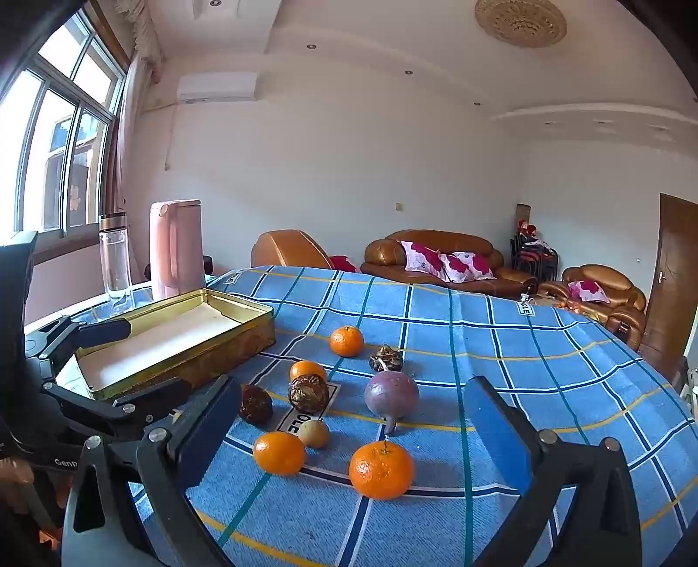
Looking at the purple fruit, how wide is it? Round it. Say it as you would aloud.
Two inches.
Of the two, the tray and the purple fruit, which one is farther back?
The tray.
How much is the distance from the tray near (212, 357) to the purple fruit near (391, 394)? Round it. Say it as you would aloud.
Eight inches.
